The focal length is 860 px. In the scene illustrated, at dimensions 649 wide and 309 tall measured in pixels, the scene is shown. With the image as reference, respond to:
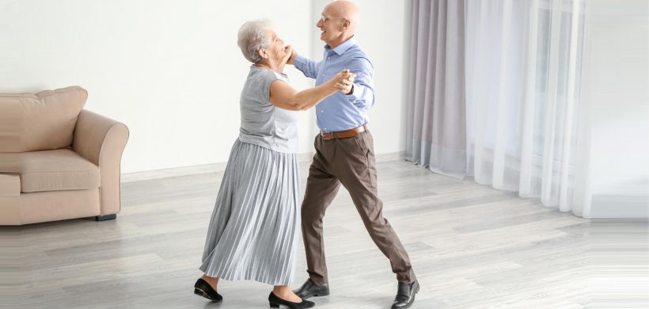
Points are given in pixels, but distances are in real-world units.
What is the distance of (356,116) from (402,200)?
7.51 feet

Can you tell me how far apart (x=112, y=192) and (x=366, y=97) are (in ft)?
7.84

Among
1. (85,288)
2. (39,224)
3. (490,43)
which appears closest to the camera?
(85,288)

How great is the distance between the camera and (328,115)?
13.2 ft

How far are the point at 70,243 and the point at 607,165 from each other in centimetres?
313

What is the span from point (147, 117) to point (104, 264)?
2.07 meters

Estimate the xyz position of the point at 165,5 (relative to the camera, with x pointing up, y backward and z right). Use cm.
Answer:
(114, -656, -121)

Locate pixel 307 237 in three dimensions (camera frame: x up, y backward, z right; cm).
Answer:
(-40, -422, -8)

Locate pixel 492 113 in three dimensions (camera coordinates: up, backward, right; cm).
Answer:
(31, -658, 128)

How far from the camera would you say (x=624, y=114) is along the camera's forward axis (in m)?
3.20

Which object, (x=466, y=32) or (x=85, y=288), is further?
(x=466, y=32)

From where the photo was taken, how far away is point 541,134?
20.1 feet

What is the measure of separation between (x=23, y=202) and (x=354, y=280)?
7.11 ft

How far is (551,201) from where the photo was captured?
19.8 ft

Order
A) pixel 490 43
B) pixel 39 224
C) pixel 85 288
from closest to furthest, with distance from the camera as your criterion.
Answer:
pixel 85 288 < pixel 39 224 < pixel 490 43

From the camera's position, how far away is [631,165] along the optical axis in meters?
3.35

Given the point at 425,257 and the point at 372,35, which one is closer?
the point at 425,257

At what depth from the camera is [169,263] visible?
4812mm

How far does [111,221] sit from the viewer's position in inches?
220

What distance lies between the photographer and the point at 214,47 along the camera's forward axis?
6820 mm

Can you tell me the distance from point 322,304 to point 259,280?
390 millimetres

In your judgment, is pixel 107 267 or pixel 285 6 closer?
pixel 107 267

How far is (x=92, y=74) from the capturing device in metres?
6.39
